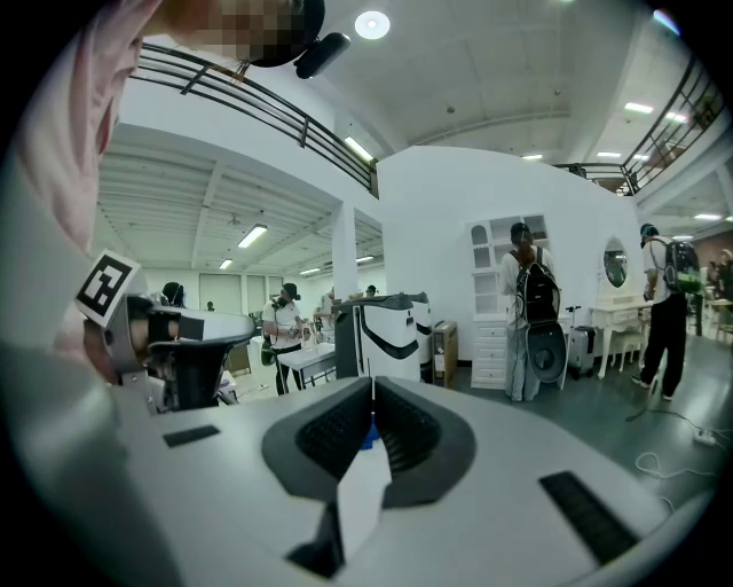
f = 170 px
camera-to-spot at column 282, row 368 distance (m):
1.73
camera-to-spot at column 410, row 369 distance (m):
1.32
camera-to-spot at column 236, row 288 distance (m):
4.74
camera-to-spot at column 239, row 193 distance (m):
1.77
camera-to-spot at column 231, row 386 distance (m):
0.94
